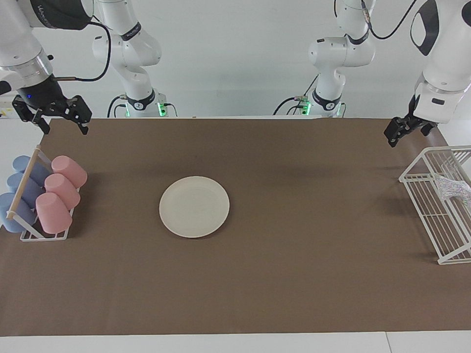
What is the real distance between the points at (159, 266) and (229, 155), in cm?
47.1
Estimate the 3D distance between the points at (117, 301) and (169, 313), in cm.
14.7
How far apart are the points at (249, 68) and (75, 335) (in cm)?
153.1
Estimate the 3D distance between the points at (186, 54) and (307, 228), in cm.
122.2
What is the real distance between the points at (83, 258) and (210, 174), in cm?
47.8
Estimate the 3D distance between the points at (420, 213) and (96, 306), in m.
1.022
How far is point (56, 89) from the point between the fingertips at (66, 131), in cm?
13.5
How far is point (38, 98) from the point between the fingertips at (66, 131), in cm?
14.0
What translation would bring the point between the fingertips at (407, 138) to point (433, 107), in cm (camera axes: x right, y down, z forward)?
-6.0, -3.7, -19.4
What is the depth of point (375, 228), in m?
0.965
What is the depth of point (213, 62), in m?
1.738
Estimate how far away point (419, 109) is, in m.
0.585
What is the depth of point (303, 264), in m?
0.897
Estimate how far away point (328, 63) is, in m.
1.143
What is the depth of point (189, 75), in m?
1.795
